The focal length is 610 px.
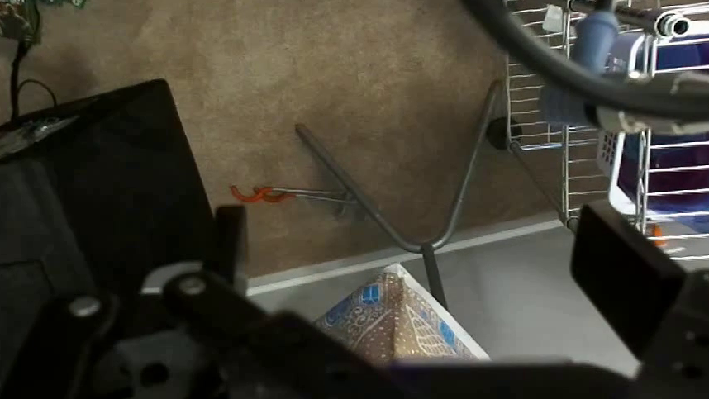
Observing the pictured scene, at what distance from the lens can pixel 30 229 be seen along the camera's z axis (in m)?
1.071

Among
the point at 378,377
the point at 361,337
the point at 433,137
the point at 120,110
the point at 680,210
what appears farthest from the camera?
the point at 433,137

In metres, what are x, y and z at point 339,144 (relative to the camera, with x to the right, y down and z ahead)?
(-0.047, -0.163, 1.776)

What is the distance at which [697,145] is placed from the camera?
905mm

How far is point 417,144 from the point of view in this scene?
177.8 cm

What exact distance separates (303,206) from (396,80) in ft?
1.544

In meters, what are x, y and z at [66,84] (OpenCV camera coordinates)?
(-0.846, -0.337, 1.702)

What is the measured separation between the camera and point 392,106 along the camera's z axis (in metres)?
1.737

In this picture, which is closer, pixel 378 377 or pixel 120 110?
pixel 378 377

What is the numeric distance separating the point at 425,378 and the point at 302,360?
21 mm

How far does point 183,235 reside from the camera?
1573 millimetres

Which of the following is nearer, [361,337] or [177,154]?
[361,337]

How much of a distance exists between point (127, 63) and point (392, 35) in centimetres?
75.7

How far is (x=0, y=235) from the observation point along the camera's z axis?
42.29 inches

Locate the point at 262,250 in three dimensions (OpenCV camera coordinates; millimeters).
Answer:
(-292, 162, 1899)

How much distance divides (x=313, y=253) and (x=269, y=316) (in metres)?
1.815

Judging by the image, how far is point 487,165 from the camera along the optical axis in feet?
5.849

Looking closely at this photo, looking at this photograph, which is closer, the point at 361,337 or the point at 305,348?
the point at 305,348

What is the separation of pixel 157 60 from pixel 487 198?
1.038m

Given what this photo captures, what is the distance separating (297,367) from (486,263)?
1.649m

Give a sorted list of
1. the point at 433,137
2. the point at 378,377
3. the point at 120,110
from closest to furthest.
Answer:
the point at 378,377, the point at 120,110, the point at 433,137

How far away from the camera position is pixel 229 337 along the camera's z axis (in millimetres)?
95

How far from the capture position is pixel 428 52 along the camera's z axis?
1.682 m
